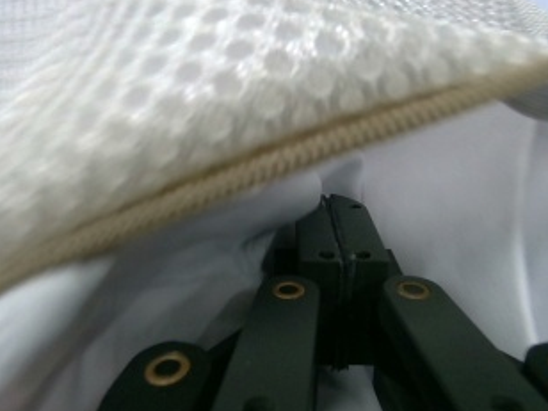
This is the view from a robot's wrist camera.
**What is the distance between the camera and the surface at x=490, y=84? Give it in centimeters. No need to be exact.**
approximately 6cm

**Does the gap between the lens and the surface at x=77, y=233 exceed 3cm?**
yes

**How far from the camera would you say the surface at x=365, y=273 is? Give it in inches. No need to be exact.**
approximately 3in

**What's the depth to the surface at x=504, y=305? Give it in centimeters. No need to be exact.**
approximately 10cm

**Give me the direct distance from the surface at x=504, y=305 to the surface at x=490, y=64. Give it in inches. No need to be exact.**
approximately 3in

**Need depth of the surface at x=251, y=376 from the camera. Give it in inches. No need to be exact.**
approximately 2in

